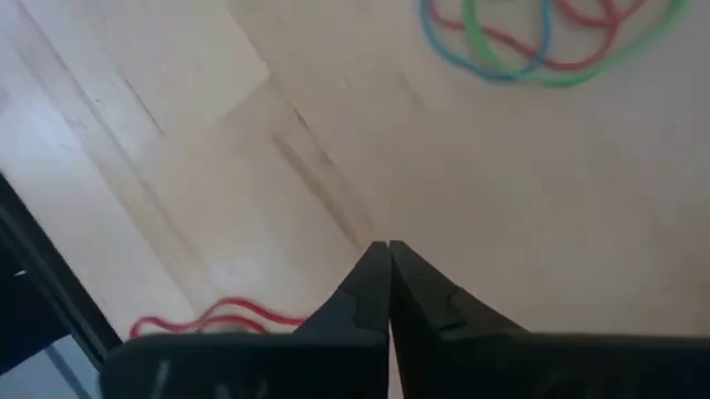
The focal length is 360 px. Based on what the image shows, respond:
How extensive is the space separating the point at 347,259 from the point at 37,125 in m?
0.20

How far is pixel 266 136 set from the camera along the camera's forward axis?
0.552 ft

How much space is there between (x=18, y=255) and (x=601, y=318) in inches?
12.98

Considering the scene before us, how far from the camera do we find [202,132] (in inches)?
6.99

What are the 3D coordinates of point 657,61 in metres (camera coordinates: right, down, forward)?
(0.103, -0.046, 0.121)

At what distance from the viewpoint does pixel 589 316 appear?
0.478 ft

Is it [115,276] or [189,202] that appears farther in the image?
[115,276]

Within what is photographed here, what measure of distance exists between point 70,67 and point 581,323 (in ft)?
0.91

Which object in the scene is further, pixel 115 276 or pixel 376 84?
pixel 115 276

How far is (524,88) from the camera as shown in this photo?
134mm

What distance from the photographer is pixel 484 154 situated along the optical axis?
143mm

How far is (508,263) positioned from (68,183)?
24.5cm

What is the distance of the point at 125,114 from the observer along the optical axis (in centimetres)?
18.8

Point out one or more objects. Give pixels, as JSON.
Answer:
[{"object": "red band", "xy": [211, 321]}]

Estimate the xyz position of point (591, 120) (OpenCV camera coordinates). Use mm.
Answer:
(87, -28, 130)

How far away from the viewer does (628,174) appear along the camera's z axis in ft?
0.43

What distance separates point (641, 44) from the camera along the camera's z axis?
0.396ft

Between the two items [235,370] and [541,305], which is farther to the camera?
[541,305]
